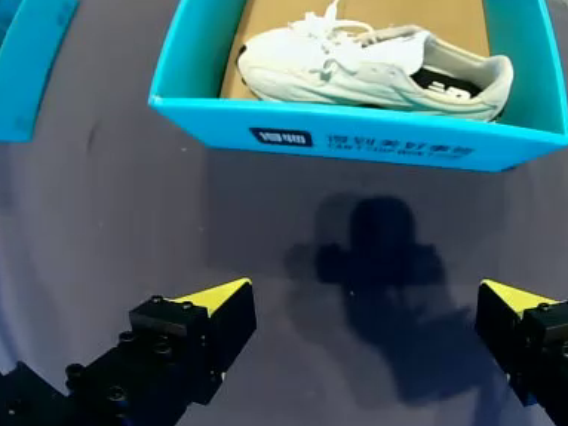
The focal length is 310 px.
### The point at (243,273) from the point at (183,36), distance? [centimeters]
26.0 centimeters.

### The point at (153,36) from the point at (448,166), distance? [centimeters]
46.5 centimeters.

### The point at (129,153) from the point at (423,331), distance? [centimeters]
44.0 centimeters.

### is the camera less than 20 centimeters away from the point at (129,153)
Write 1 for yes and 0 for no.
0

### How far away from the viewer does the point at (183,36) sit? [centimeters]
25.3 centimeters.

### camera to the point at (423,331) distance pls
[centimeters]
32.6 centimeters.

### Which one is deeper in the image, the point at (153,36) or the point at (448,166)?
The point at (153,36).

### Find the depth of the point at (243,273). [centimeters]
36.2 centimeters.

